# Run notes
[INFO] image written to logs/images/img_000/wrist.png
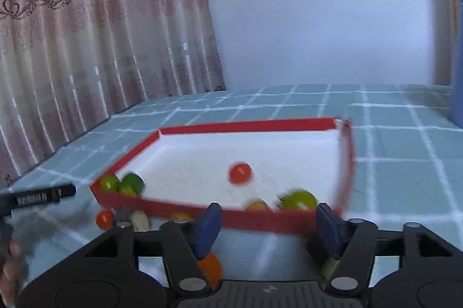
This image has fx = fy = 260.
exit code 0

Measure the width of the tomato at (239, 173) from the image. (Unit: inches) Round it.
1 inch.
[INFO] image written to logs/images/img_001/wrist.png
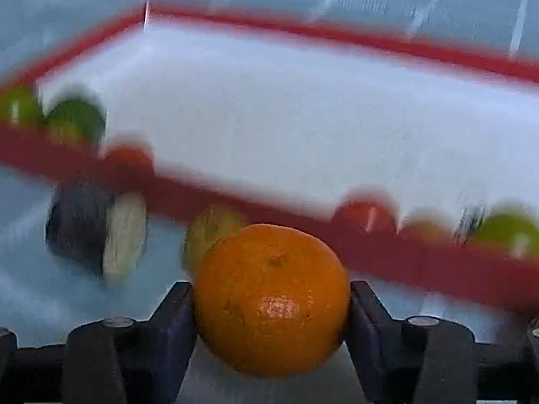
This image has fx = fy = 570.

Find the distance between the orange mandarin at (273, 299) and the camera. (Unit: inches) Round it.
4 inches.
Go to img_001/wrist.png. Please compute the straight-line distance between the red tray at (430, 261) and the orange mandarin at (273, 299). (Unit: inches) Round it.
4 inches.
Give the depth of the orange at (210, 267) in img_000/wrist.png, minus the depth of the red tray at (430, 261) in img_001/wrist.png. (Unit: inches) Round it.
-1 inch.
